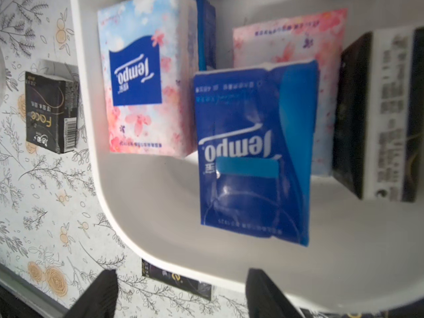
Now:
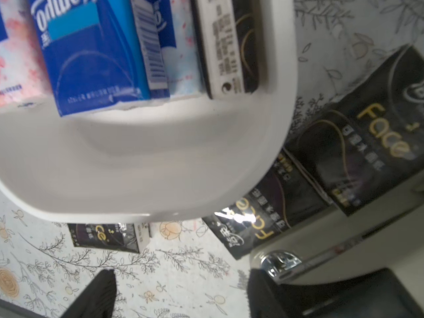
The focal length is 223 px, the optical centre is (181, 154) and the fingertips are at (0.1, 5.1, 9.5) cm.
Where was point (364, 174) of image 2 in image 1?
out of view
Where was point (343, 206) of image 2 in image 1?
out of view
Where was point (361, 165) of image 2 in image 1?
out of view
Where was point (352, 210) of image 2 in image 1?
out of view
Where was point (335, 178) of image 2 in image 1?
out of view
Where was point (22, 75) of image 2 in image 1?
[165, 137]
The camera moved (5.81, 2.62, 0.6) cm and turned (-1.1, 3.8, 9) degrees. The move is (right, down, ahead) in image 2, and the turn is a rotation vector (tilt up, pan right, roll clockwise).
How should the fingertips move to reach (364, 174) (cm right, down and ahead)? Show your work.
Same point in image 1: out of view, so can't triangulate
Estimated depth: about 10.6 cm
Right of the camera = (x - centre x) * depth / focal length = (364 - 181) * 10.6 / 223 = 8.7 cm
Down from the camera = (y - centre y) * depth / focal length = (174 - 154) * 10.6 / 223 = 1.0 cm
Offset = (right, down, depth) - fingertips = (8.7, 1.0, 10.6) - (0.1, 5.1, 9.5) = (8.6, -4.1, 1.1) cm
Between the fingers? no
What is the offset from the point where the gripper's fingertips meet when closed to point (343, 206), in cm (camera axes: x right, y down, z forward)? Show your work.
Same point in image 1: out of view, so can't triangulate
Estimated depth: about 11.4 cm
Right of the camera: about 8.3 cm
Down from the camera: about 2.5 cm
Offset = (right, down, depth) - fingertips = (8.3, 2.5, 11.4) - (0.1, 5.1, 9.5) = (8.2, -2.6, 1.9) cm
Between the fingers? no
